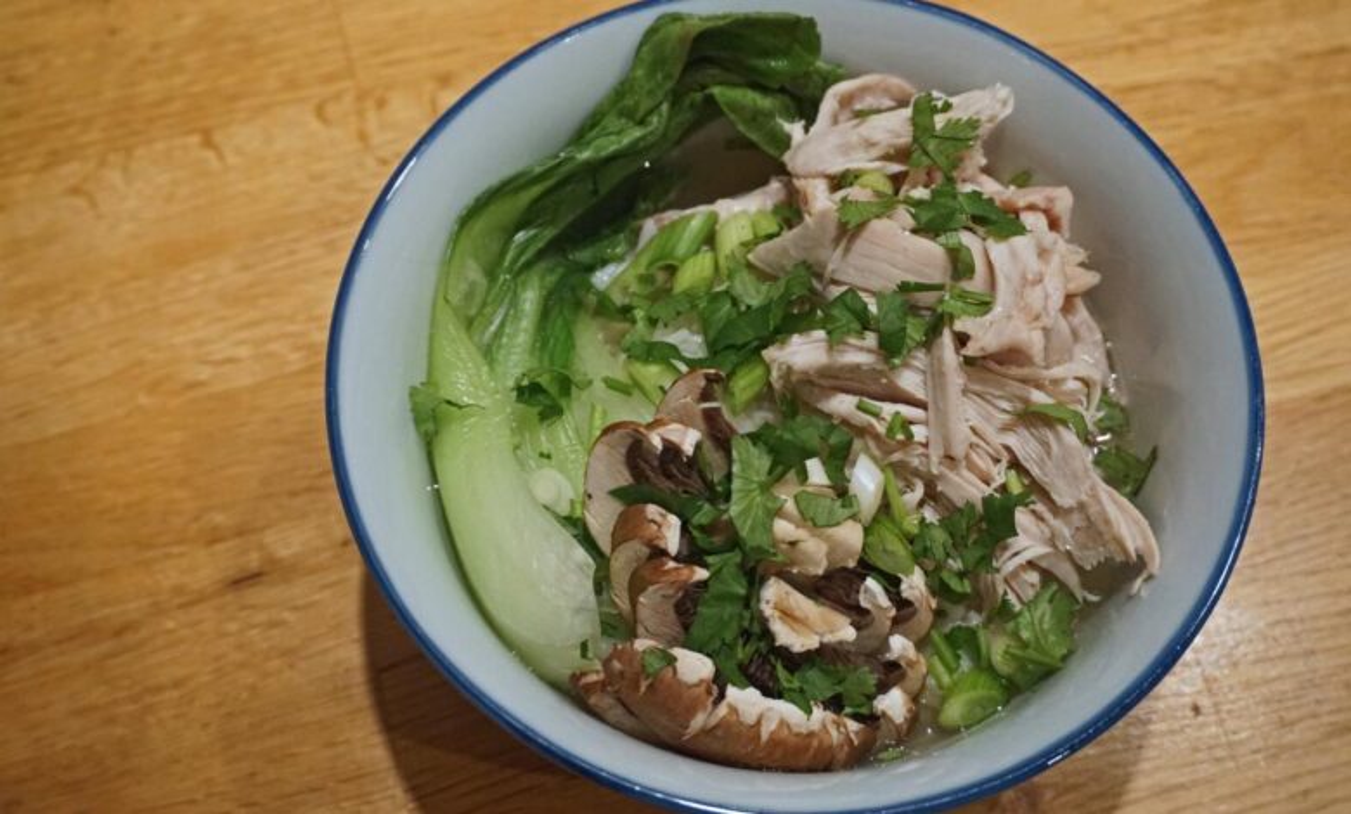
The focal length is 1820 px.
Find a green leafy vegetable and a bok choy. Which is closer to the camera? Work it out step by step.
Green leafy vegetable: at (754, 497), depth ≈ 35.2 cm
Bok choy: at (553, 321), depth ≈ 40.9 cm
Compare the depths: 35.2 < 40.9
Closer: green leafy vegetable
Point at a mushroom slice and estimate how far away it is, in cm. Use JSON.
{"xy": [730, 716], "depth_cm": 33.6}
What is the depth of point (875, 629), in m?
0.353
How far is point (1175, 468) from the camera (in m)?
0.371
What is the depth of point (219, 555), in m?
0.413
